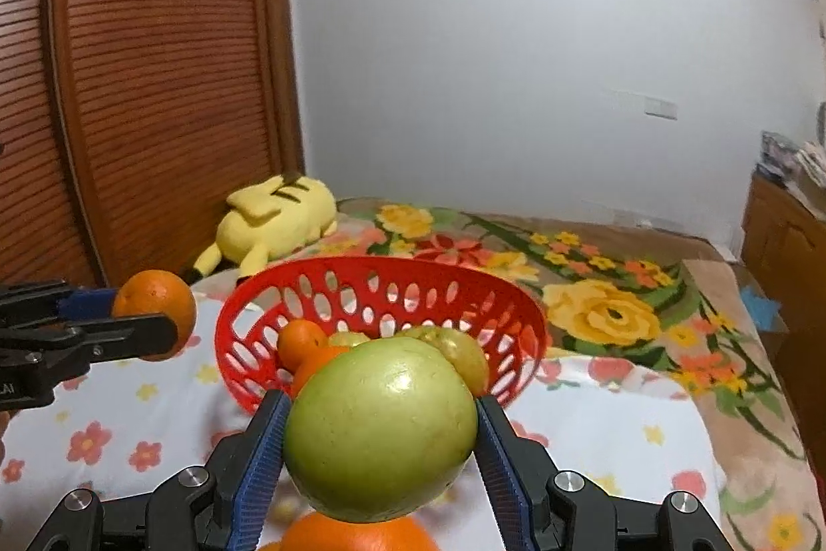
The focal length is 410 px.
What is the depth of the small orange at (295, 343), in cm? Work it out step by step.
Physical size ~ 4.3 cm
Edges: (279, 358), (317, 324)
Size in the image = sqrt((317 - 279)**2 + (358 - 324)**2) = 51 px
Distance = focal length * physical size / size in the image = 410 * 4.3 / 51 = 34.6 cm
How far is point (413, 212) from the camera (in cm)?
142.0
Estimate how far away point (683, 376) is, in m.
0.678
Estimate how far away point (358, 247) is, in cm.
121.9
